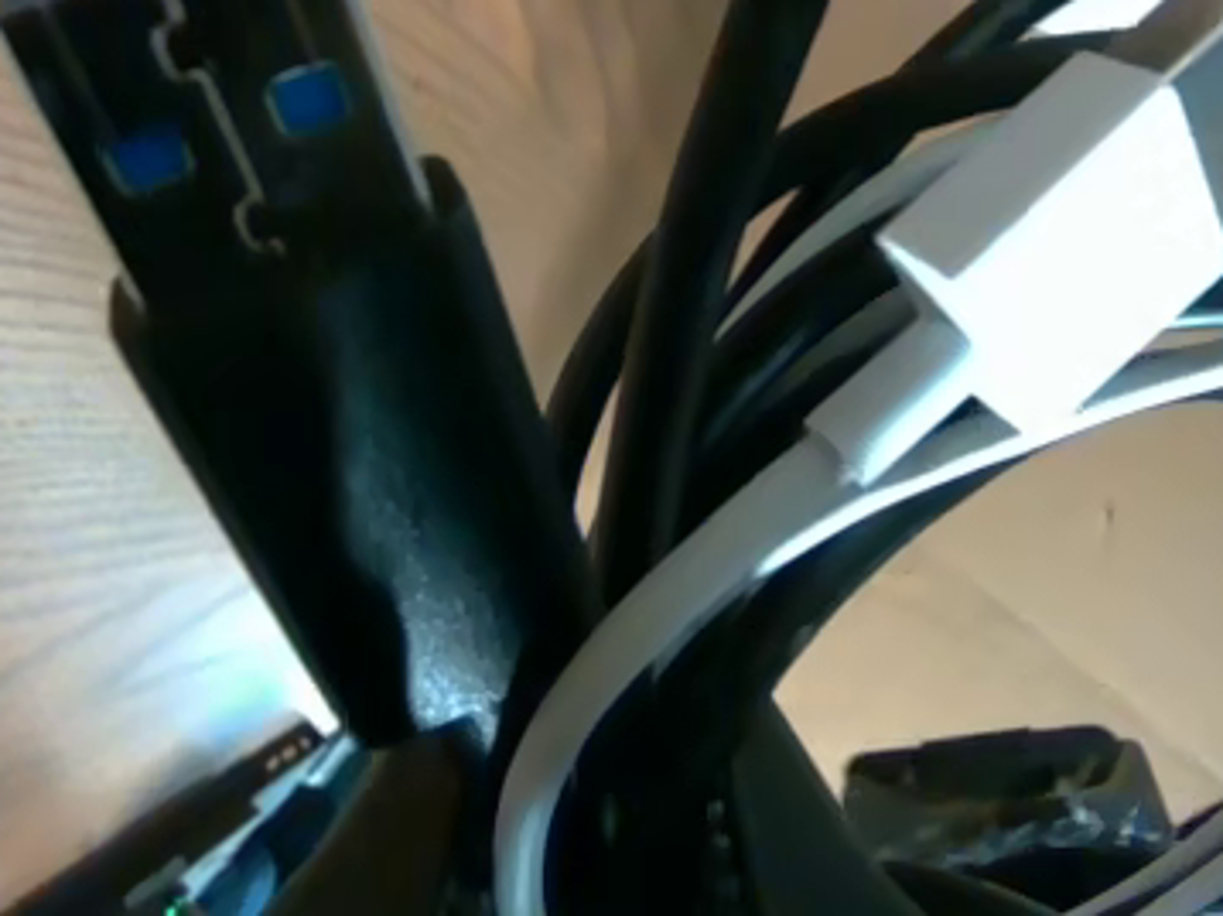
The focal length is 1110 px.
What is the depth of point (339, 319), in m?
0.068
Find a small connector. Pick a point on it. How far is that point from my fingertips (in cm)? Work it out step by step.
Where the fingertips would meet: pixel (587, 709), depth ~ 9.5 cm
Small connector: pixel (1057, 247), depth ~ 7.4 cm
Forward = object depth - fingertip depth = 7.4 - 9.5 = -2.1 cm
Right of the fingertips ~ 3.1 cm
Down from the fingertips ~ -3.8 cm
Total distance = sqrt(forward**2 + right**2 + down**2) = sqrt((-2.1)**2 + 3.1**2 + (-3.8)**2) = 5.3 cm
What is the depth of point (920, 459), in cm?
7.8
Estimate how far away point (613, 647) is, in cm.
7.7
